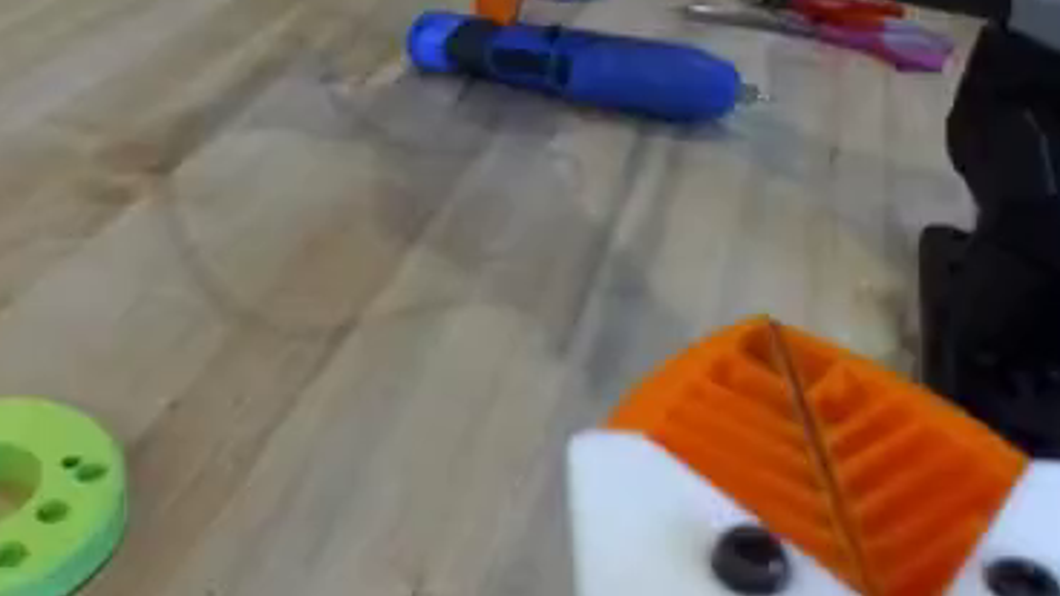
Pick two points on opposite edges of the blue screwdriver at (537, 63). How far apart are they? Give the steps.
Real size ≈ 23.4 cm
Edge pixels: (411, 46), (762, 95)
Apparent size = √((762 − 411)² + (95 − 46)²) = 354 px
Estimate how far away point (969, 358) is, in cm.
45.1
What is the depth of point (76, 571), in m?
0.326
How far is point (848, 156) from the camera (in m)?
0.638
